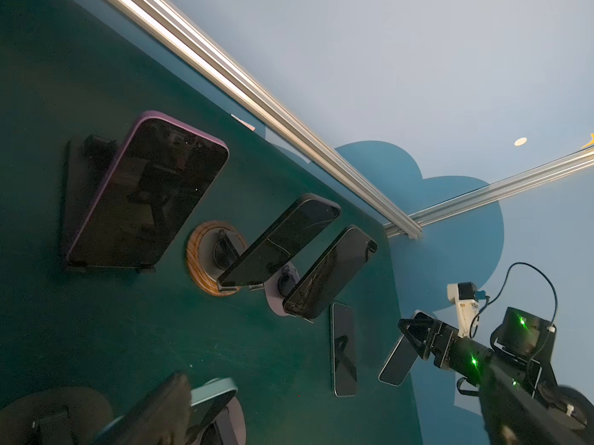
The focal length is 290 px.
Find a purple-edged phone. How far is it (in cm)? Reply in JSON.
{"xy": [168, 160], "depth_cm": 21.6}
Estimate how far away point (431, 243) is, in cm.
86.8
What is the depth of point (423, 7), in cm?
37.4
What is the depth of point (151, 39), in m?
0.364
